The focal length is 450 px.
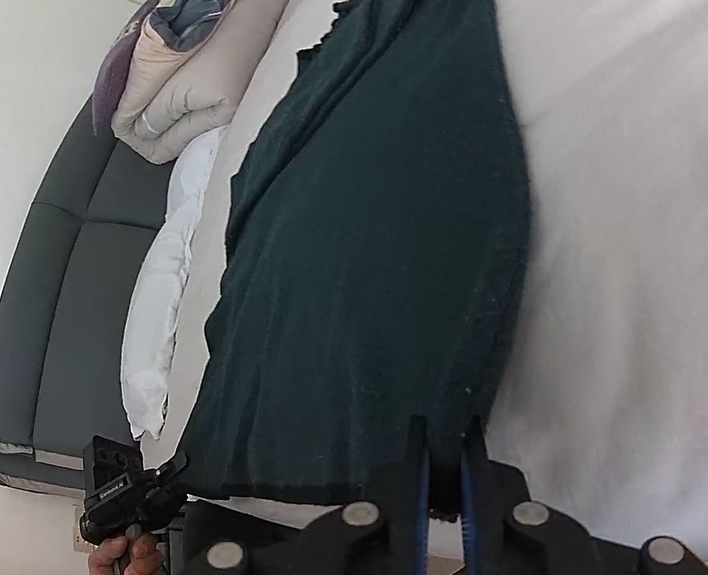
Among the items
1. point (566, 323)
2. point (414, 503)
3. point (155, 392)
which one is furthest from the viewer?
point (155, 392)

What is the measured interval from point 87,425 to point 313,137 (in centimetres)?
133.5

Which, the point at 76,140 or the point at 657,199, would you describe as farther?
the point at 76,140

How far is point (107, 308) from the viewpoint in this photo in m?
1.427

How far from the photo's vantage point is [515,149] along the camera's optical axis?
0.155m

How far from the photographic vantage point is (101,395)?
129.5cm

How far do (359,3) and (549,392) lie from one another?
0.488m

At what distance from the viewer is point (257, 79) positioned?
1107 millimetres

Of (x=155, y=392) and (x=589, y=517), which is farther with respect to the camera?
(x=155, y=392)

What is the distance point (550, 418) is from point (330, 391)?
13.2 centimetres

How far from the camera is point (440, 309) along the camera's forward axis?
0.168 metres

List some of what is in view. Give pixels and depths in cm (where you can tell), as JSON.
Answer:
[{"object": "folded duvet", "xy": [193, 58], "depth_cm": 122.7}, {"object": "grey sofa", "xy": [48, 290]}]

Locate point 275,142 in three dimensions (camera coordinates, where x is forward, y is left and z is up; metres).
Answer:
(0.474, 0.092, 0.161)

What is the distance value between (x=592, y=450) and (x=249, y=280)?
379 millimetres

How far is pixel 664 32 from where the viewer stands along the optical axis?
104mm

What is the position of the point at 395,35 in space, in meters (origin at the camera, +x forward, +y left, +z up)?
(0.306, -0.024, 0.196)

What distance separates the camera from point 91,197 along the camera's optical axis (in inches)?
60.95

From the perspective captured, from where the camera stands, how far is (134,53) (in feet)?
3.877
